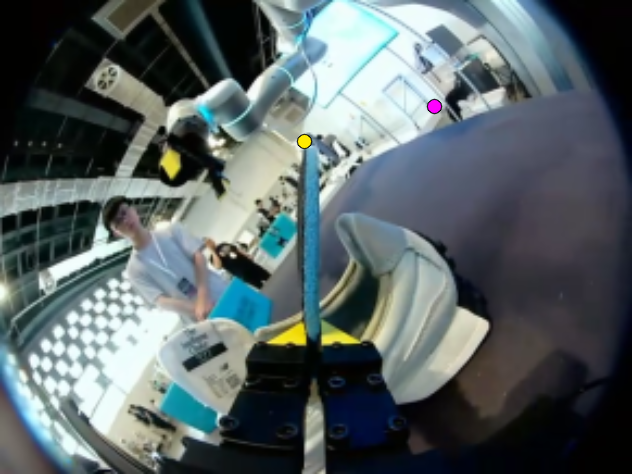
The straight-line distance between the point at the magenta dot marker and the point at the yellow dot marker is 2.424 meters.
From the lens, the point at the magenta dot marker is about 2.320 meters away.
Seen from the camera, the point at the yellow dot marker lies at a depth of 3.639 meters.
